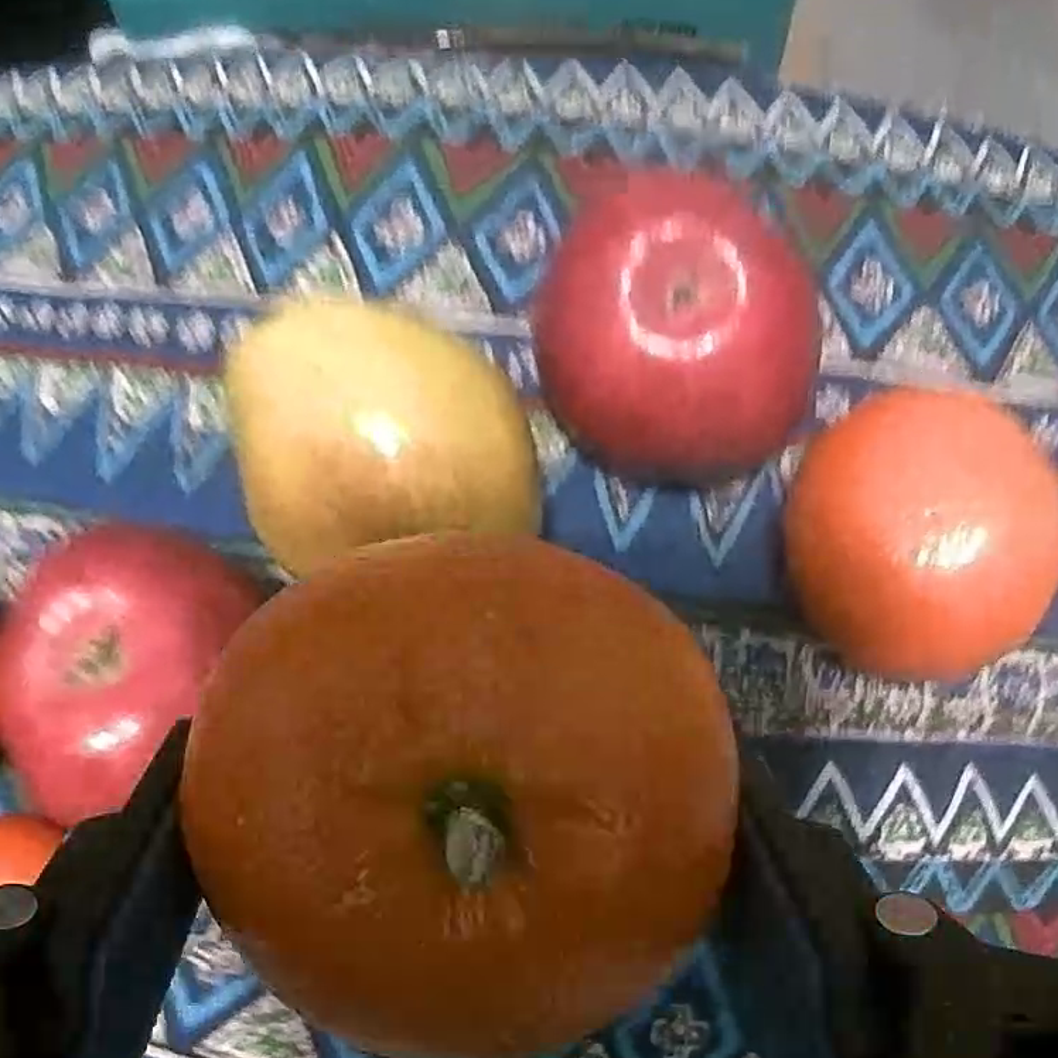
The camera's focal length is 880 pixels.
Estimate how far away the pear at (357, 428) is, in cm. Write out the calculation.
Real size ≈ 5.8 cm
Edges: (236, 451), (517, 399)
Size in the image = √((517 − 236)² + (451 − 399)²) = 286 px
Depth = focal length × real size ÷ size in the image = 880 × 5.8 ÷ 286 = 17.8 cm
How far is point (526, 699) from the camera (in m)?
0.09
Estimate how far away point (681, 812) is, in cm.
8.5
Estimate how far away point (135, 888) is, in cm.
8.0
